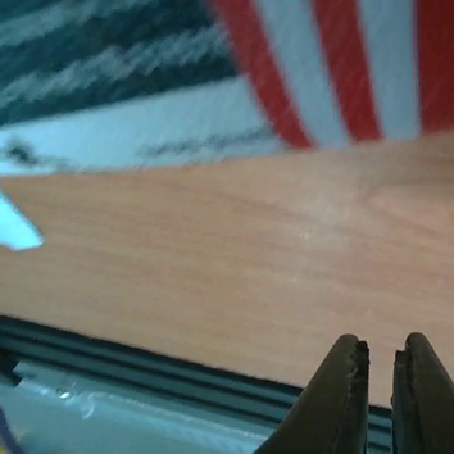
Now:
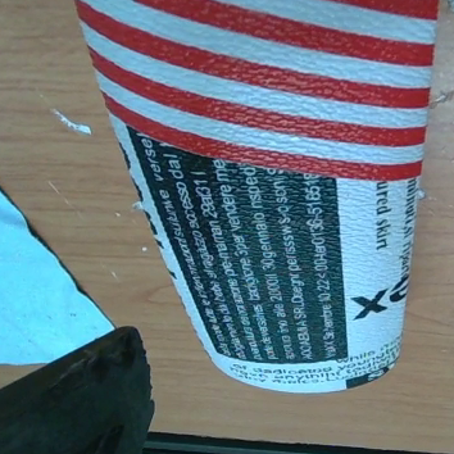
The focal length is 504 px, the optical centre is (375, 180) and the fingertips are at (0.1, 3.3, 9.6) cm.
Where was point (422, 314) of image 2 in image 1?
[405, 216]
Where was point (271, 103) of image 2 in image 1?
out of view
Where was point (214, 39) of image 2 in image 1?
out of view
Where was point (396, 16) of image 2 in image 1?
out of view
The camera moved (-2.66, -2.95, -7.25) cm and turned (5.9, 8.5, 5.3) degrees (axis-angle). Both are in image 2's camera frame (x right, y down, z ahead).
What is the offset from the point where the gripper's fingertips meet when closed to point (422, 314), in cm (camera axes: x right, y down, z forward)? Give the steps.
Match in image 1: (405, 216)
Lens distortion: small
With the camera's turn undone = (405, 216) rotated by (-5.9, -8.5, -5.3) degrees = (336, 269)
Shift in x = 336 - 422 = -86 px
Pixels from centre = 336 - 375 = -39 px
Depth = (focal length × move right - pixels from centre × move ahead) / shift = (504 × (-2.66) - (-39) × (-7.25)) / (-86) = (-1340.64 - 282.75) / (-86) = -1623.39 / (-86) = 18.9 cm
Right of the camera = (x - centre x) × depth / focal length = (422 - 375) × 18.9 / 504 = 1.8 cm
Down from the camera = (y - centre y) × depth / focal length = (314 - 180) × 18.9 / 504 = 5.0 cm
Offset = (right, down, depth) - fingertips = (1.8, 5.0, 18.9) - (0.1, 3.3, 9.6) = (1.7, 1.7, 9.3) cm
Would the fingertips close on that exact spot? no
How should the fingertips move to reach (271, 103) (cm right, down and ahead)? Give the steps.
Match in image 1: out of view, so can't triangulate
Estimated depth ≈ 8.3 cm
Right of the camera = (x - centre x) × depth / focal length = (271 - 375) × 8.3 / 504 = -1.7 cm
Down from the camera = (y - centre y) × depth / focal length = (103 - 180) × 8.3 / 504 = -1.3 cm
Offset = (right, down, depth) - fingertips = (-1.7, -1.3, 8.3) - (0.1, 3.3, 9.6) = (-1.8, -4.6, -1.3) cm
Would the fingertips close on that exact spot? no
